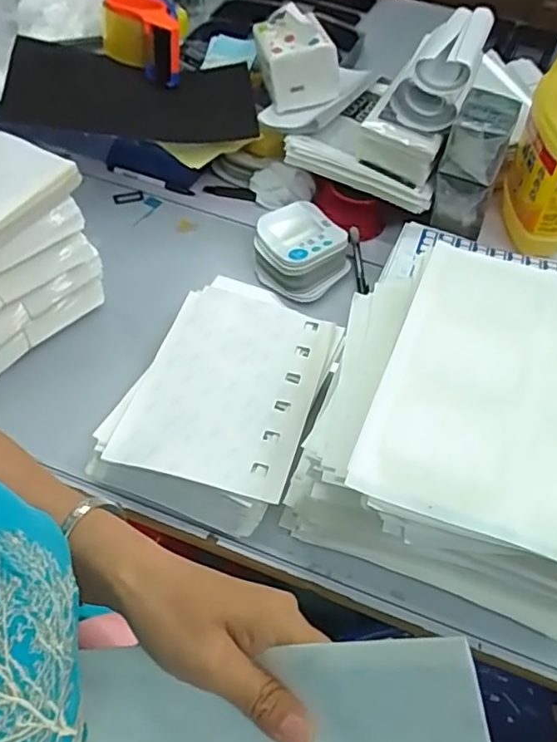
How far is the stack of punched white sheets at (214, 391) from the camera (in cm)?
60.2
